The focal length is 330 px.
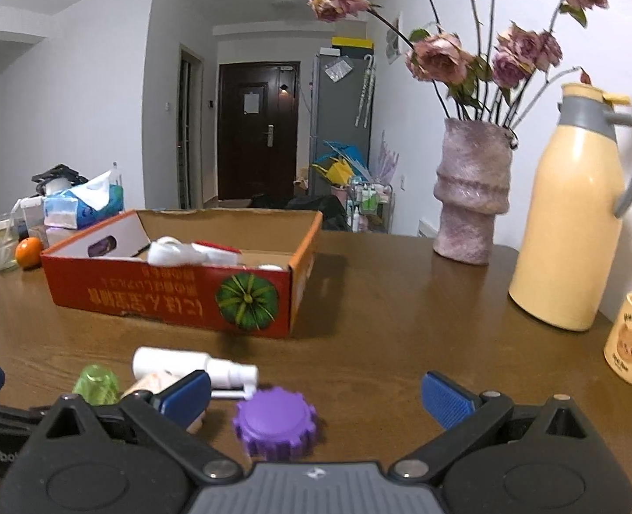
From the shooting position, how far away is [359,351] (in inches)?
11.11

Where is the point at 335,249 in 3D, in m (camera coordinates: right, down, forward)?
(0.032, -0.012, 0.537)

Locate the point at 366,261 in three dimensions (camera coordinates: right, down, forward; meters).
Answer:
(0.076, 0.006, 0.496)

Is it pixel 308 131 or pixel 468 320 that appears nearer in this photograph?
pixel 468 320

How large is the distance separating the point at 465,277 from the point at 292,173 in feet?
14.549

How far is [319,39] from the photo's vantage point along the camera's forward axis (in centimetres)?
395.0

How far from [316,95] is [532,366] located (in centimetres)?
296.8

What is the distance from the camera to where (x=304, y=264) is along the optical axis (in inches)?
13.06

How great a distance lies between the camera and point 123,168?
2.426 meters

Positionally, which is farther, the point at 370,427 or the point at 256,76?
the point at 256,76

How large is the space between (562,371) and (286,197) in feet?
15.447

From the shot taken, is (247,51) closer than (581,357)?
No

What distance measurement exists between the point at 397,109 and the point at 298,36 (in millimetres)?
3055

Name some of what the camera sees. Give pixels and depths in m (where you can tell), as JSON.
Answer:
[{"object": "red cardboard box", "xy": [171, 294], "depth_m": 0.287}, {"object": "green clear bottle", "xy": [96, 384]}, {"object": "cream thermos", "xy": [574, 216], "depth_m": 0.290}, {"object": "purple gear-shaped cap", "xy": [275, 422], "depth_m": 0.179}, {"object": "white spray bottle", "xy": [186, 366]}]

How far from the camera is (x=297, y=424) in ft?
0.587

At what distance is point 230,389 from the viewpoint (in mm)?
219

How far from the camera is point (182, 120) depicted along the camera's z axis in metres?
3.345

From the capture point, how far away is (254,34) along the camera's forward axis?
387.9 centimetres
